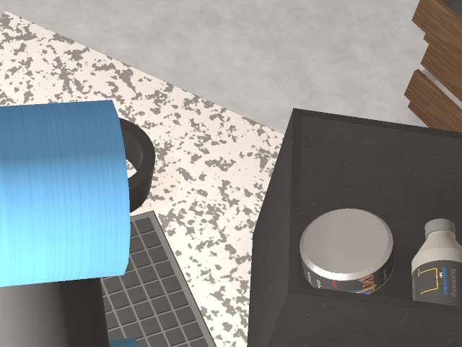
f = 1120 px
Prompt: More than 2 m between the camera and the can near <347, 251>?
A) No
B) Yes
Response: A) No

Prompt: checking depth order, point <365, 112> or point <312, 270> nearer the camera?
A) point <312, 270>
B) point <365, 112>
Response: A) point <312, 270>

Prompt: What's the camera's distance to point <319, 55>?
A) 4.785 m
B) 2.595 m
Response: B) 2.595 m

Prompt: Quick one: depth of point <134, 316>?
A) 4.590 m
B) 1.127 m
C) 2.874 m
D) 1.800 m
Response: B) 1.127 m

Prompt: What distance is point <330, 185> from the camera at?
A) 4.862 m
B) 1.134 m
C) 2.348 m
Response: B) 1.134 m

